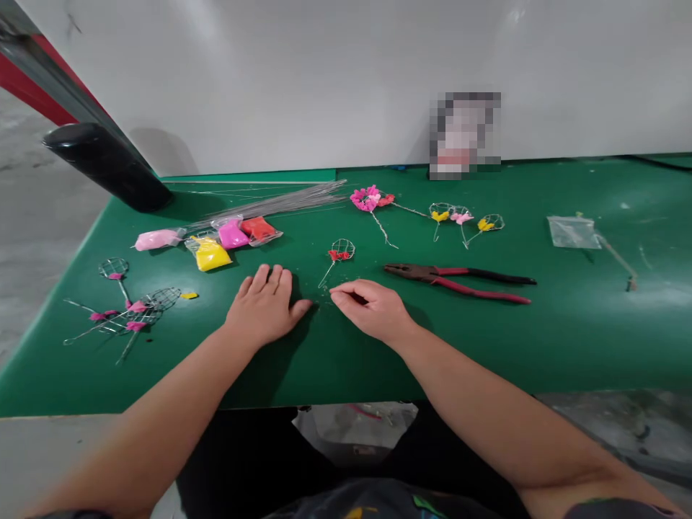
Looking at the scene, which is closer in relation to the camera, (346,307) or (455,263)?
(346,307)

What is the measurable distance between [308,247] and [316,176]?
228mm

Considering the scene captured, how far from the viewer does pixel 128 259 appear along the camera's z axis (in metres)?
0.344

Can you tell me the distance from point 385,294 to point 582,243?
36.7cm

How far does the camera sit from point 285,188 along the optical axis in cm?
45.6

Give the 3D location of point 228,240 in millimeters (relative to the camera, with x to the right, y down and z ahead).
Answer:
(-194, -41, 353)

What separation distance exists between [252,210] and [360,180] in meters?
0.238

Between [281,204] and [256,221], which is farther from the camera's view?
[281,204]

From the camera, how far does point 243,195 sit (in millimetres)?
439

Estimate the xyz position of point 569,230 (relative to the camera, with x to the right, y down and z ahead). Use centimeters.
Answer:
(36.4, -6.2, 42.2)

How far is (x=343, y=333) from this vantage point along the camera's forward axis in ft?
0.992

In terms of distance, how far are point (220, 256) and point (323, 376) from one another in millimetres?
271

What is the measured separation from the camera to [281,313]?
0.879 feet

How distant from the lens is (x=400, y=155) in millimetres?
486

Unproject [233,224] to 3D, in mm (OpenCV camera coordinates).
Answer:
(-190, -79, 364)

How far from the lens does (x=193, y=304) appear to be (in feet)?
1.020

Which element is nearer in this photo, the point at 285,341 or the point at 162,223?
the point at 285,341

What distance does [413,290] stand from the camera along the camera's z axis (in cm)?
34.8

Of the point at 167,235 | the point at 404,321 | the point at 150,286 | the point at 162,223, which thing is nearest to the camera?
the point at 404,321

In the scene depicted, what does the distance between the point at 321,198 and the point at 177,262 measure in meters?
0.301

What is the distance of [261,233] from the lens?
14.39 inches

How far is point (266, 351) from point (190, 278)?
0.653 feet

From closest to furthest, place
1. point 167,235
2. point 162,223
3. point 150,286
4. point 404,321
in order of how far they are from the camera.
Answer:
1. point 404,321
2. point 150,286
3. point 167,235
4. point 162,223
